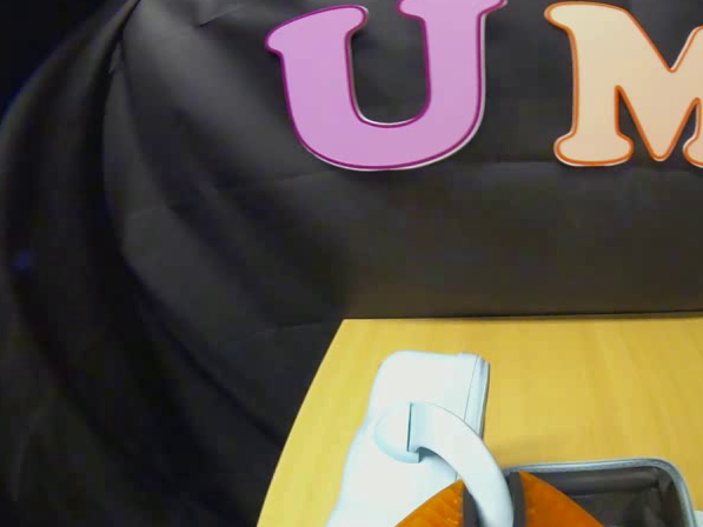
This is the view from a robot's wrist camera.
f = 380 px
1. pixel column 464, row 192 vs pixel column 433, row 62, which is further away
pixel column 464, row 192
2. pixel column 214, row 188 vs pixel column 650, row 189, which is further away
pixel column 214, row 188
3. the camera and pixel column 258, row 248 more than 830 mm apart? (yes/no)
no
4. What's the straight distance from pixel column 230, row 205 over to pixel column 214, row 188?
44 mm
5. Next, the distance between pixel column 433, row 62 and pixel column 258, row 248.
424 mm
